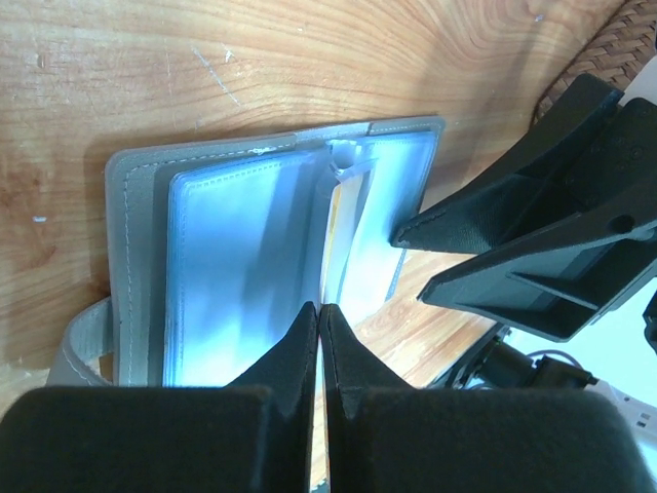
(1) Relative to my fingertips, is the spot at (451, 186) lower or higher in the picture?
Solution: higher
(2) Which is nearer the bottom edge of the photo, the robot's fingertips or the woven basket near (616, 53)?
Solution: the robot's fingertips
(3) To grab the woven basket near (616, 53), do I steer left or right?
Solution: right
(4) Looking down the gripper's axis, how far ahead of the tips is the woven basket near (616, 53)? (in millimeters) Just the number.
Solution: 227
